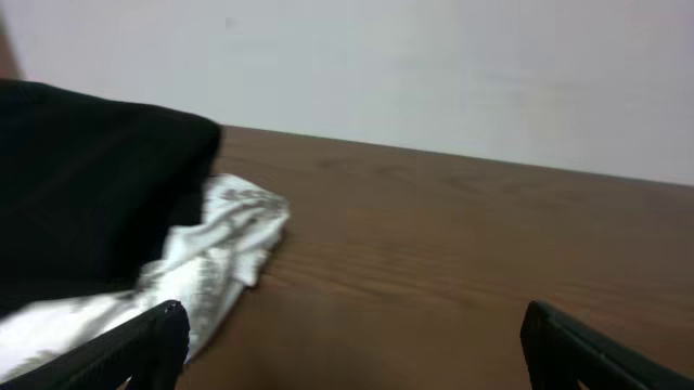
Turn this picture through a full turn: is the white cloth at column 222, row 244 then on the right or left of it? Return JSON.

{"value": "left"}

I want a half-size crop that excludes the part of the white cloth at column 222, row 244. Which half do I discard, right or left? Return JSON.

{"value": "left"}

